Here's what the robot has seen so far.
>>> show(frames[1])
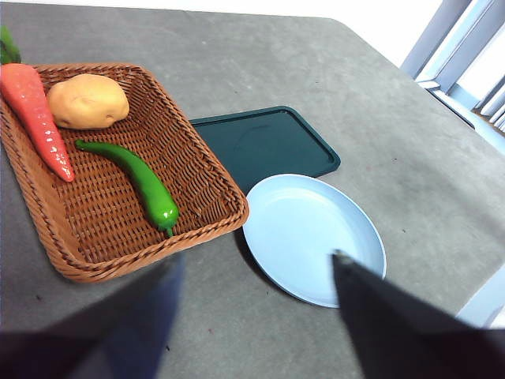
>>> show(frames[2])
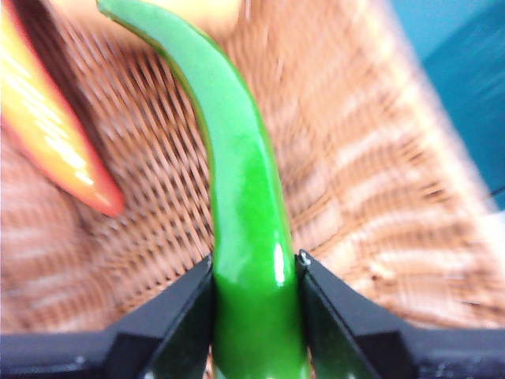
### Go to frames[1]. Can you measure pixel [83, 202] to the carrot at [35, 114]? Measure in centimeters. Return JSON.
{"value_cm": 10.2}

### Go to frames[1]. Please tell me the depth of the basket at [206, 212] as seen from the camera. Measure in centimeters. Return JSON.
{"value_cm": 41.5}

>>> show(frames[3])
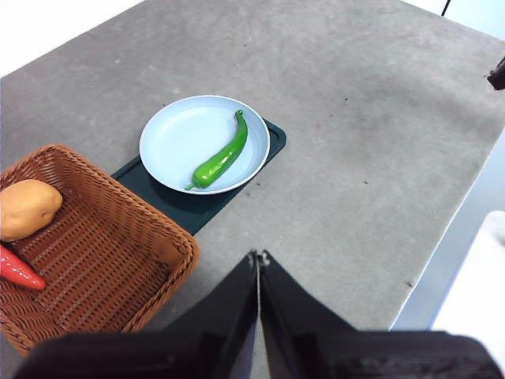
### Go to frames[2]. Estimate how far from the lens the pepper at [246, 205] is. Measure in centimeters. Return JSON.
{"value_cm": 10.6}

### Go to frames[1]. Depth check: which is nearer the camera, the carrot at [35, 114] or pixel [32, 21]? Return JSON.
{"value": "carrot at [35, 114]"}

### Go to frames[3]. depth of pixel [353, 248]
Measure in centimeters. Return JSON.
{"value_cm": 48.8}

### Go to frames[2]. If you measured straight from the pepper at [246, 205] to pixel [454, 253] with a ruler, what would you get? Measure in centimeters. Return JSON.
{"value_cm": 10.8}

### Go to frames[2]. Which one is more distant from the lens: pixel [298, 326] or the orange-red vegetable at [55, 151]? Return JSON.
{"value": "orange-red vegetable at [55, 151]"}

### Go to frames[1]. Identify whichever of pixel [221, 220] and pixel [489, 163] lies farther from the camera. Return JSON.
{"value": "pixel [489, 163]"}

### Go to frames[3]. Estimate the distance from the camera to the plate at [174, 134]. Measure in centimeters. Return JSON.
{"value_cm": 59.4}

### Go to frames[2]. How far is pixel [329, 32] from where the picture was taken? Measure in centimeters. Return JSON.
{"value_cm": 17.5}

